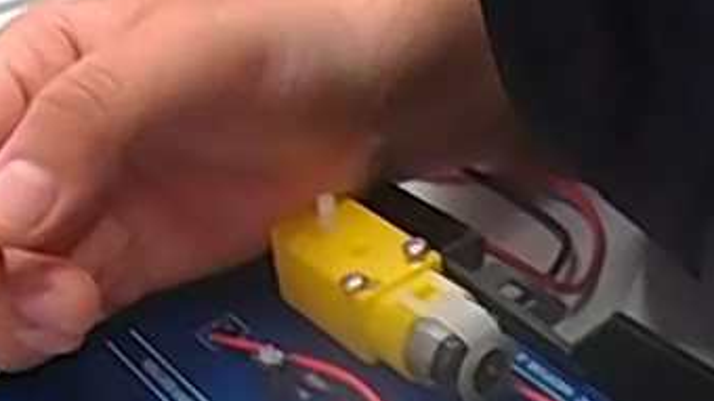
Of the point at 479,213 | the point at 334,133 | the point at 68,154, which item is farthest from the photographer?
the point at 479,213

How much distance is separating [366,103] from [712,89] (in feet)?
0.250

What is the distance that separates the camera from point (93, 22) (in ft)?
0.864

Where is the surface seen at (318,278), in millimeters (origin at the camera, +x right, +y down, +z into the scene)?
(-9, 17, 284)

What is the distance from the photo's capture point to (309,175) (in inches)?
11.44

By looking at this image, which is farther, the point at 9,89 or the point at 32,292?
the point at 9,89

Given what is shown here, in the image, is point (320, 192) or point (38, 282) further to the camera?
point (320, 192)

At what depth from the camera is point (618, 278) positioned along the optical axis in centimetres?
35.9

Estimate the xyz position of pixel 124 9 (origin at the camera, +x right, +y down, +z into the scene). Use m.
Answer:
(-0.047, -0.038, 0.262)

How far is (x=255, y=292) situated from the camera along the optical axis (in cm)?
29.9

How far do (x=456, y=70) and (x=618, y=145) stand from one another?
0.162ft

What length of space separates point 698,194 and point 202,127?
0.114 m

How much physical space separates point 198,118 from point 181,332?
0.066 m

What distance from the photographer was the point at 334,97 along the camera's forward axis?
27.9 centimetres

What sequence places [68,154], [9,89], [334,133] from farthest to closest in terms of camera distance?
[334,133] → [9,89] → [68,154]

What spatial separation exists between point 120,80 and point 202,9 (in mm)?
25

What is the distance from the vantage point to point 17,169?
0.227m

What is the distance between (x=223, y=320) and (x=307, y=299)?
0.021m

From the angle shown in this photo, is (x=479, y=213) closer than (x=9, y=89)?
No

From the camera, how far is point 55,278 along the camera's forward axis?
0.230 meters

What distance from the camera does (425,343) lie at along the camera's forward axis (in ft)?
0.867

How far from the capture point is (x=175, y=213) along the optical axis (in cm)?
28.8

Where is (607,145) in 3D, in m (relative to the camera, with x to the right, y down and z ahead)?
(0.057, -0.012, 0.295)
